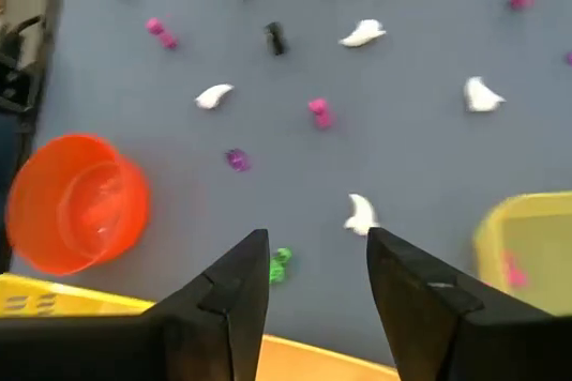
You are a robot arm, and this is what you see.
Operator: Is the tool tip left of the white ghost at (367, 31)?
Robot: Yes.
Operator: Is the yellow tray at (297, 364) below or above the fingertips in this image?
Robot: Below.
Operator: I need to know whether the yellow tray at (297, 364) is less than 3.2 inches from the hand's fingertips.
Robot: No.
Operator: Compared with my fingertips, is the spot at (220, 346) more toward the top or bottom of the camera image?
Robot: Bottom.
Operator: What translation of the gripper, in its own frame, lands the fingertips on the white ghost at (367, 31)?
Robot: 2.3 inches to the right; 3.1 inches up; 8.8 inches forward.
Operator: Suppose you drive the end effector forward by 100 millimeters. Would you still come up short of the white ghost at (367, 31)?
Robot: Yes.
